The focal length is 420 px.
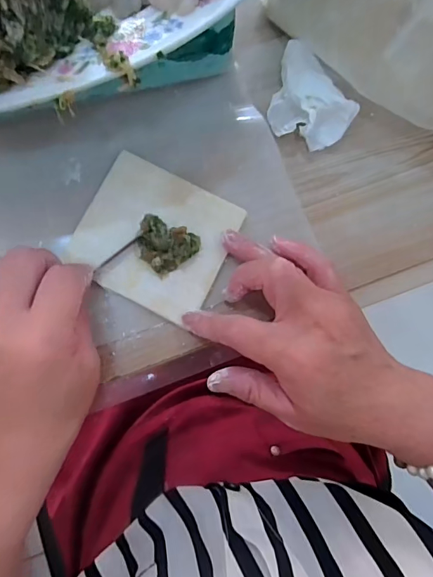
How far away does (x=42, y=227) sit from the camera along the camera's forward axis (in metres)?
0.292

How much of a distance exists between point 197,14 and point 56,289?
6.26 inches

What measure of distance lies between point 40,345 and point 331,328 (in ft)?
0.529

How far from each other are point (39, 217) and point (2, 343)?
0.376 ft

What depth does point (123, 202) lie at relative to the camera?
0.963 feet

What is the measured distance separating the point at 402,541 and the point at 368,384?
88 millimetres

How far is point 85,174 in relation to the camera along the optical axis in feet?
0.976

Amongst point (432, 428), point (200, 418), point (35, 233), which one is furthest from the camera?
point (200, 418)

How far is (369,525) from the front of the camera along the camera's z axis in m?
0.263

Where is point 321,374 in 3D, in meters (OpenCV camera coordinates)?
(0.060, 0.049, 0.246)

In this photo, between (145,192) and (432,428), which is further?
(145,192)

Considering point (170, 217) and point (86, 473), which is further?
point (86, 473)

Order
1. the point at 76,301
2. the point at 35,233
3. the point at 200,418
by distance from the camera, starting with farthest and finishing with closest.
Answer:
the point at 200,418 → the point at 35,233 → the point at 76,301

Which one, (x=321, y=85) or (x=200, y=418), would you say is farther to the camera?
(x=200, y=418)

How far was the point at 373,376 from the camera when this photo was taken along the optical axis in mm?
256

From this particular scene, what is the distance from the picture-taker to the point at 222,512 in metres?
0.282

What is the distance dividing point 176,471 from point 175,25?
34.2cm

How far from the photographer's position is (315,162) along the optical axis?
312 millimetres

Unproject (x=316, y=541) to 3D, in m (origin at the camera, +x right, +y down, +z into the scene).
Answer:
(0.061, 0.155, 0.268)

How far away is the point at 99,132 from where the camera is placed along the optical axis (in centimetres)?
30.3

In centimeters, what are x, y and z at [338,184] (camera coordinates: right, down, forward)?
(8.9, -7.6, 30.9)

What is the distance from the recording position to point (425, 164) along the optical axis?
1.028 ft

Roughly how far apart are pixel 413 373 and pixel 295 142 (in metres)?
0.179
